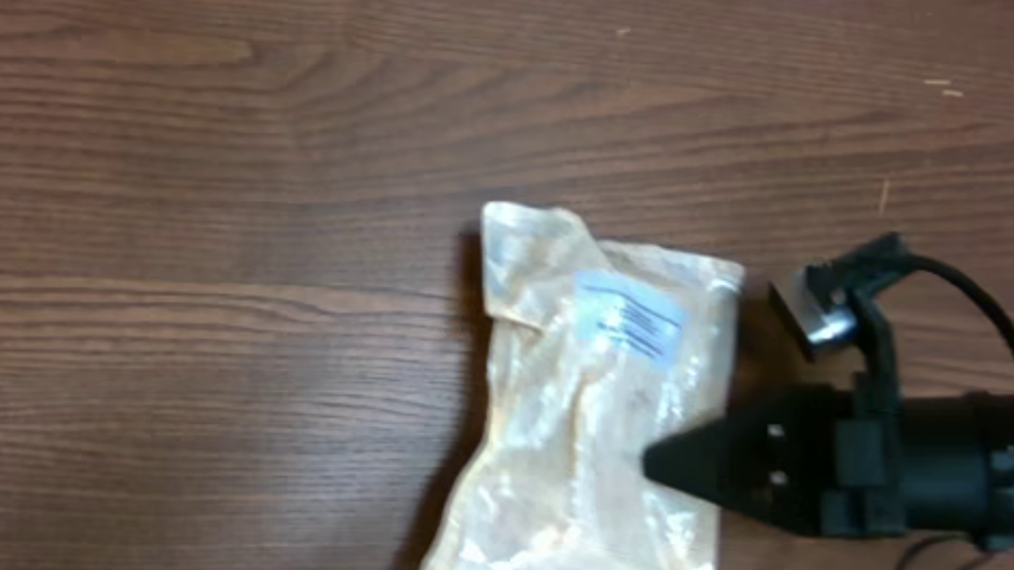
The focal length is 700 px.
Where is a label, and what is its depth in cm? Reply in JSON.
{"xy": [631, 318], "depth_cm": 32.0}
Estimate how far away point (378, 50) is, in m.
0.353
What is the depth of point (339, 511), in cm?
32.3
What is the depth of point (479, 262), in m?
0.350
